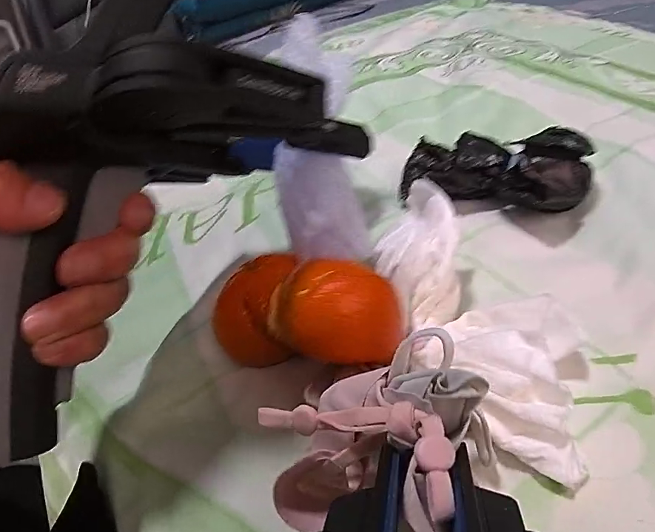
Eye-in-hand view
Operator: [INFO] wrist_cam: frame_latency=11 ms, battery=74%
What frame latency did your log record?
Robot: The log recorded a frame latency of 11 ms.
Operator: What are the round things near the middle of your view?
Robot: Oranges
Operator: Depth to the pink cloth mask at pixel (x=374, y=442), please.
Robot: about 0.12 m
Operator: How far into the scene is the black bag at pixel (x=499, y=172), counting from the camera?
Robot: about 0.26 m
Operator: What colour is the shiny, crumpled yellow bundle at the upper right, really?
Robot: Black
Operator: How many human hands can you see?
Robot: One hand
